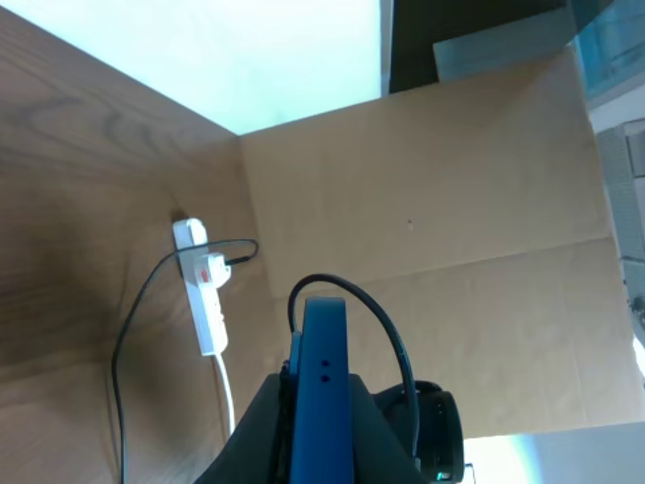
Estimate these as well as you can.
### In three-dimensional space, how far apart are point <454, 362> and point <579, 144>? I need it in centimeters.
54

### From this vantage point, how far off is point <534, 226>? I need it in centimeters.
95

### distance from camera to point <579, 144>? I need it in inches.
36

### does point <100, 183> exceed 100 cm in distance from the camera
no

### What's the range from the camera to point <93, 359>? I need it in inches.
17

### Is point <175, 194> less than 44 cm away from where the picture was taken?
no

